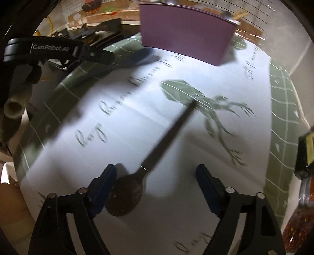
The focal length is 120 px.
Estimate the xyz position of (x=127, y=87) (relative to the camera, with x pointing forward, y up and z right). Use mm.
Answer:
(163, 67, -42)

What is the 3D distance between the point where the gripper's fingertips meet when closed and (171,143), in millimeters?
29

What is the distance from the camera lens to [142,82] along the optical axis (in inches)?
6.63

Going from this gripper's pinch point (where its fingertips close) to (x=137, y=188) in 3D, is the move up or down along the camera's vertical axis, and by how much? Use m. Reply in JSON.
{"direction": "down", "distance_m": 0.019}

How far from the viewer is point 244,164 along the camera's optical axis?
12.2 cm

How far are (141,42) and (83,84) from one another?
0.534 feet

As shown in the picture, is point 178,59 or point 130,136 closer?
point 130,136

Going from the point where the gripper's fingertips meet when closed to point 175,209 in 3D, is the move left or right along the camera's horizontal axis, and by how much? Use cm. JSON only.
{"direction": "right", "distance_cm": 1.8}

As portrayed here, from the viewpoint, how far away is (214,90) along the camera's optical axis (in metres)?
0.168

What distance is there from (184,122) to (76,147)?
138mm

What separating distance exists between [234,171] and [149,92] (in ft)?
0.495

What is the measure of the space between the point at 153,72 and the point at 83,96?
0.119 meters

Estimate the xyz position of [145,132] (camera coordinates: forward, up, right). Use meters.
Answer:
(0.136, 0.002, -0.012)

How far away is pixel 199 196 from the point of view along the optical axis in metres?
0.109

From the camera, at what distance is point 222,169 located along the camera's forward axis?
0.120m

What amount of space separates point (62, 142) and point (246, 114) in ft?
0.913

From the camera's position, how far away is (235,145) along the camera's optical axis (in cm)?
13.2

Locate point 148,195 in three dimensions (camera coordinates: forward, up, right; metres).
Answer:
(0.110, -0.062, -0.007)

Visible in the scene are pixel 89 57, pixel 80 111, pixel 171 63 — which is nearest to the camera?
pixel 89 57

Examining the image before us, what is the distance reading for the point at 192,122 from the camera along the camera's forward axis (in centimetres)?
14.3

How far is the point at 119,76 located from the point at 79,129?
0.345 feet

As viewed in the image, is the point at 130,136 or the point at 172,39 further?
the point at 172,39

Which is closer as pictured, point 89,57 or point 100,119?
point 89,57

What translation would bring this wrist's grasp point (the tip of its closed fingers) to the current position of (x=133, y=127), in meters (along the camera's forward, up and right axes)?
(0.009, 0.043, -0.028)

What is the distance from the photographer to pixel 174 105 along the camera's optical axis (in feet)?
0.500

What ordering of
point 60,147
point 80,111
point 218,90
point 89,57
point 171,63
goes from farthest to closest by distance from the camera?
point 171,63, point 218,90, point 80,111, point 60,147, point 89,57

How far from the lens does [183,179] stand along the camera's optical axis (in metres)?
0.117
